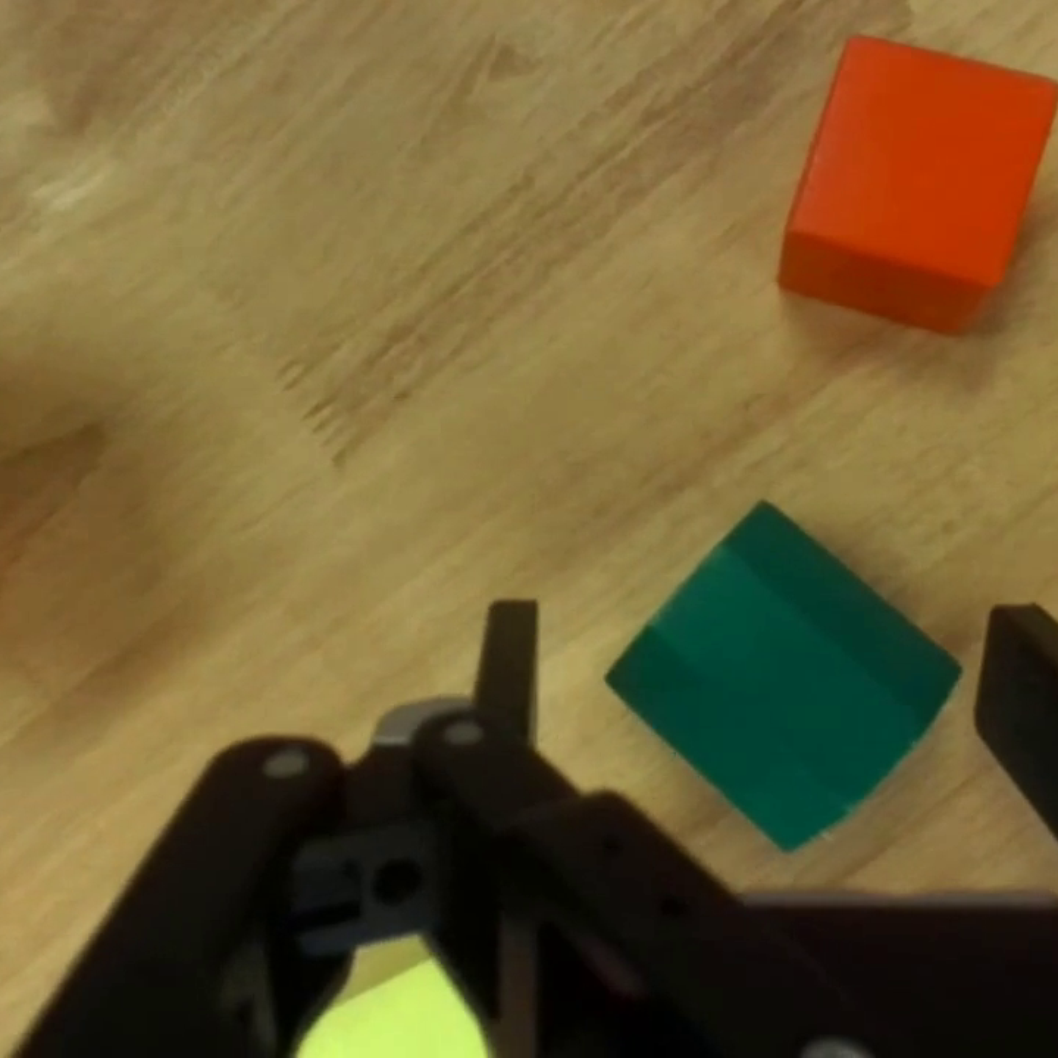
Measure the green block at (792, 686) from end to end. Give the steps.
Physical size ~ 3.7 cm
Opposite edges: (680, 588), (889, 771)
Size in pixels = sqrt((889 - 680)**2 + (771 - 588)**2) = 278 px
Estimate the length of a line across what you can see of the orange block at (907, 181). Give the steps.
Physical size ~ 3.2 cm
Opposite edges: (810, 154), (1022, 214)
Size in pixels = sqrt((1022 - 810)**2 + (214 - 154)**2) = 220 px
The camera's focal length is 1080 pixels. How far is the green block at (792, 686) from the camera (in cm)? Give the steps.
Distance from the camera = focal length * physical size / size in pixels = 1080 * 3.7 / 278 = 14.4 cm
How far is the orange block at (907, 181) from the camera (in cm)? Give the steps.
Distance from the camera = focal length * physical size / size in pixels = 1080 * 3.2 / 220 = 15.7 cm
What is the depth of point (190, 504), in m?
0.202
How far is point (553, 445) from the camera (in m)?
0.193
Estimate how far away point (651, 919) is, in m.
0.085
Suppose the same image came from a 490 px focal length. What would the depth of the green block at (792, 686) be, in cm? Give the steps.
Distance from the camera = focal length * physical size / size in pixels = 490 * 3.7 / 278 = 6.5 cm
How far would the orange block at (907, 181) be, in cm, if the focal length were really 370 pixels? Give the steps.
Distance from the camera = focal length * physical size / size in pixels = 370 * 3.2 / 220 = 5.4 cm
